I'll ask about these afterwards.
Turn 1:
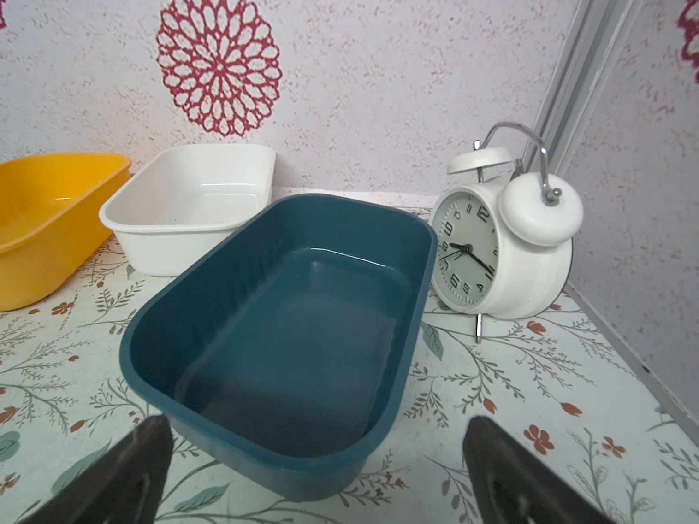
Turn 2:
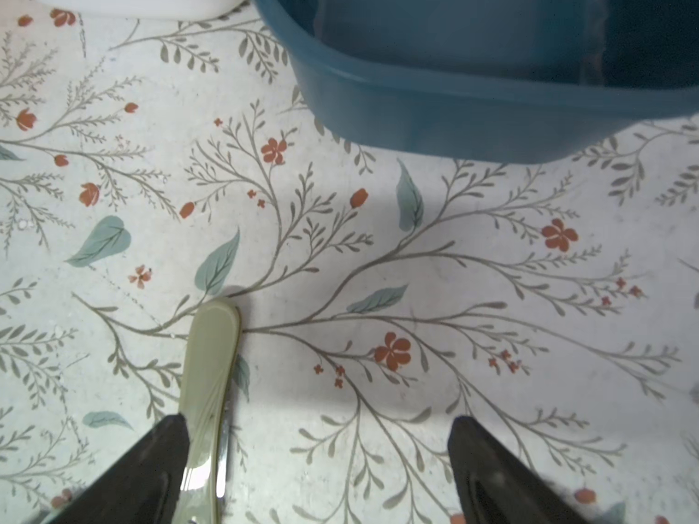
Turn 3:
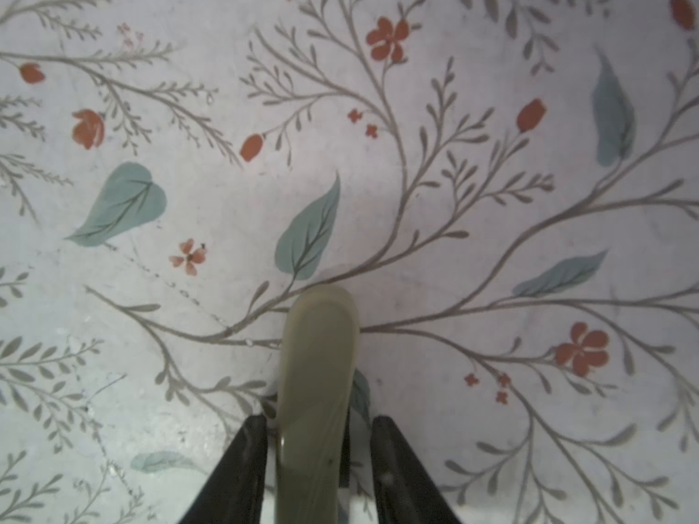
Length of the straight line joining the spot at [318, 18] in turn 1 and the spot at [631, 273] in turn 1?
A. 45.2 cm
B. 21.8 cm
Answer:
A. 45.2 cm
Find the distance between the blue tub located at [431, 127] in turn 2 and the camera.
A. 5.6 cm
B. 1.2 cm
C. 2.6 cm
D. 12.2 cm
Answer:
D. 12.2 cm
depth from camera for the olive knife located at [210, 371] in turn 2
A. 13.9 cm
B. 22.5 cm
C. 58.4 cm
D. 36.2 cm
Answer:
A. 13.9 cm
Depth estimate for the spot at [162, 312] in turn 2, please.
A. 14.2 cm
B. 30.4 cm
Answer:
A. 14.2 cm
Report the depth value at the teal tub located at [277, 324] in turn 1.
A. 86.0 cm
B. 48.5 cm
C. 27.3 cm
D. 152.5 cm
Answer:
C. 27.3 cm
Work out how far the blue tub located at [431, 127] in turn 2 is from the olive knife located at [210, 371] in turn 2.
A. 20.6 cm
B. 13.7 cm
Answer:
B. 13.7 cm
